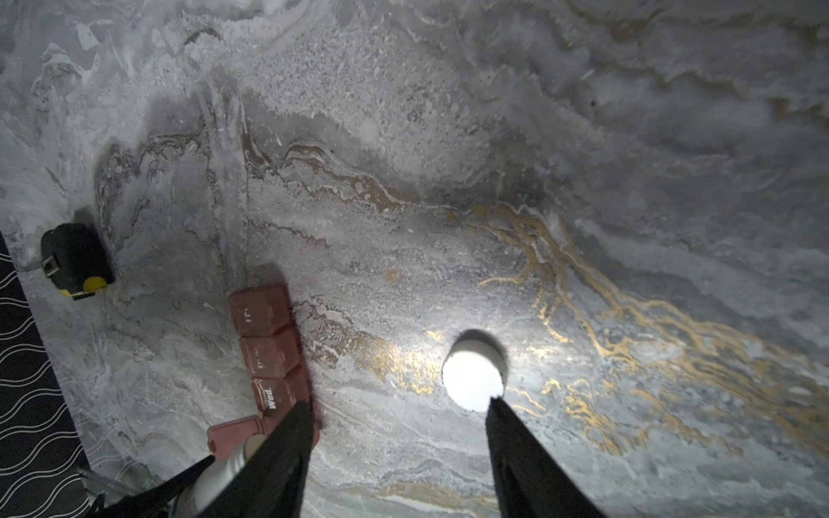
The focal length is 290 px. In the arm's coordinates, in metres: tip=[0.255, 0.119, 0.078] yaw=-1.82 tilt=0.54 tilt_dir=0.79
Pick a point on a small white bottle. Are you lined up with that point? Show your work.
Small white bottle: pixel (197, 497)
Where the gripper would land: (457, 327)
Offset right in the image ≈ -0.143 m
Offset up in the image ≈ -0.110 m
Image right, in the arm's axes = (cos(yaw), sin(yaw)) = (cos(-1.82), sin(-1.82)) = (-0.247, -0.969)
Image up, in the arm's axes = (-sin(yaw), cos(yaw)) = (0.969, -0.247)
Move = offset right × image right + offset up × image up = -0.143 × (-0.247, -0.969) + (-0.110) × (0.969, -0.247) = (-0.071, 0.166) m
Target = tip + move = (0.255, 0.119) + (-0.071, 0.166) = (0.184, 0.285) m
Length of the move = √((-0.071)² + 0.166²) = 0.181 m
Lined up (within 0.02 m)? 0.181 ≥ 0.02, so no
